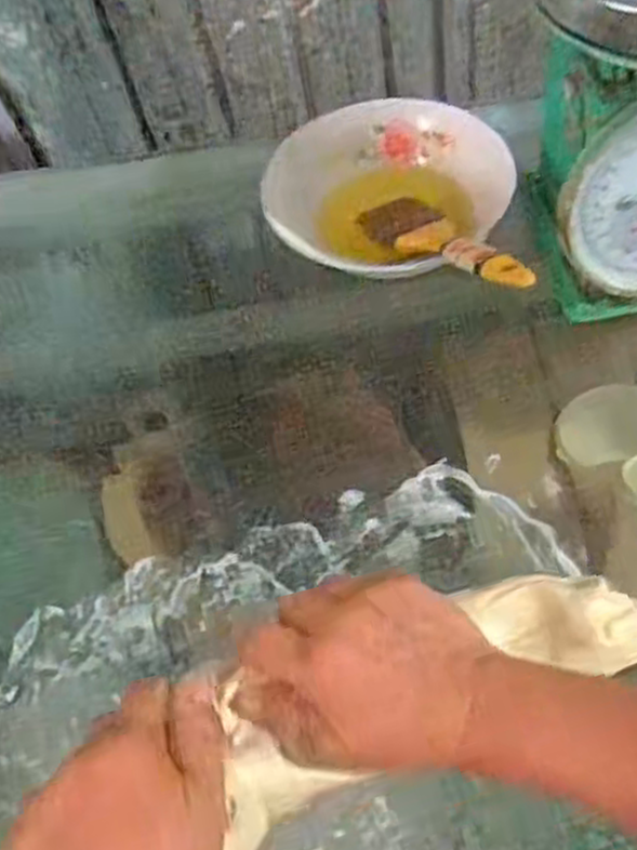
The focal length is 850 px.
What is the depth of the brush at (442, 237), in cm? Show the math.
Opposite edges: (371, 208), (530, 288)
Actual size across the line of sight ≈ 10.9 cm
Size in the image = √((530 − 371)² + (288 − 208)²) = 178 px
Depth = focal length × actual size / size in the image = 850 × 10.9 / 178 = 52.1 cm
